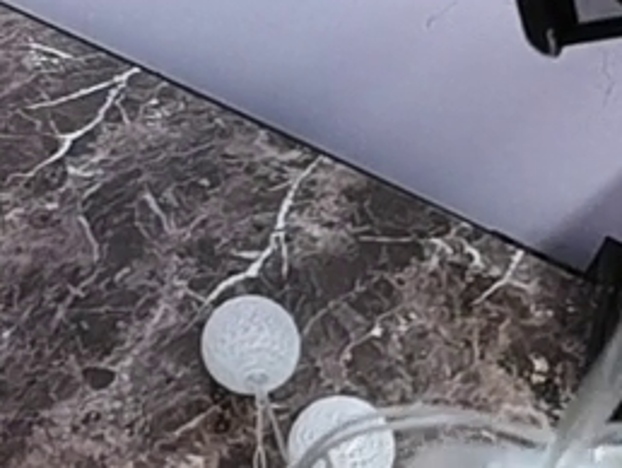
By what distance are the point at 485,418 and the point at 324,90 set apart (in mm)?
349

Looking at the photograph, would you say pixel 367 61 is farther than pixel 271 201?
Yes

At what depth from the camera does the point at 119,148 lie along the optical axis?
575mm

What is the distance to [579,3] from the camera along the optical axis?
0.426 ft

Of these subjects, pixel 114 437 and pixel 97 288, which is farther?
pixel 97 288

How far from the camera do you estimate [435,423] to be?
0.447m

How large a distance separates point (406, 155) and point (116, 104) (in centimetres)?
24.8

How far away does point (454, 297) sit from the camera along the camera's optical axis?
1.775 ft

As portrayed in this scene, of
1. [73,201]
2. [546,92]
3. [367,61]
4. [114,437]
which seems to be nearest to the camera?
[114,437]

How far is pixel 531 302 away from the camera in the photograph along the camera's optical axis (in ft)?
1.834

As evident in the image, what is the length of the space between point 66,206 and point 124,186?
0.045m

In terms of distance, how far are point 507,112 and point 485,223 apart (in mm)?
105

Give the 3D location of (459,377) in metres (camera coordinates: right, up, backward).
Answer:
(0.087, -0.085, -0.481)

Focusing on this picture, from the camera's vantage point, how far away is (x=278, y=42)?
27.65 inches

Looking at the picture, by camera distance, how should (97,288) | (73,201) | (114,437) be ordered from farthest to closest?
(73,201), (97,288), (114,437)

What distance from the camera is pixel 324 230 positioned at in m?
0.562

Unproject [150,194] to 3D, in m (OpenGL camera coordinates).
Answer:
(-0.106, 0.026, -0.543)

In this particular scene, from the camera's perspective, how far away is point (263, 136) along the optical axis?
2.093 feet

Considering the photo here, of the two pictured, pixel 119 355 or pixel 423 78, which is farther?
pixel 423 78

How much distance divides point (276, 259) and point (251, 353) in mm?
126

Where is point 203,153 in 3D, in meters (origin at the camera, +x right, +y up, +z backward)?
(-0.078, 0.058, -0.599)

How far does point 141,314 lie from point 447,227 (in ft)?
0.831

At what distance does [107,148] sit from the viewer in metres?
0.571
